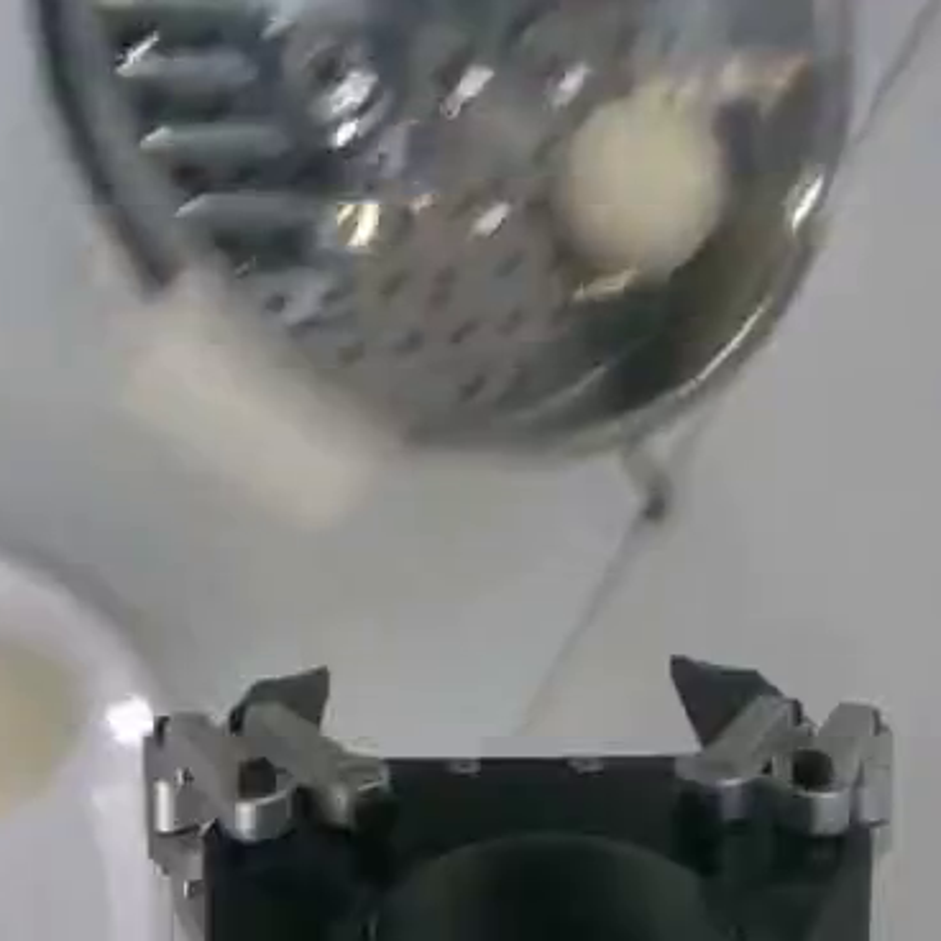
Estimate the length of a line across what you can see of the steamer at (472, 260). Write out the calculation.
Actual size ≈ 26.2 cm
Endpoints: (131, 260), (811, 260)
Size in the image = 811 - 131 = 680 px
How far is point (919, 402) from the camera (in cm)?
51.7
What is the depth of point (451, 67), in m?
0.331
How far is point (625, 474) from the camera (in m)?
0.561
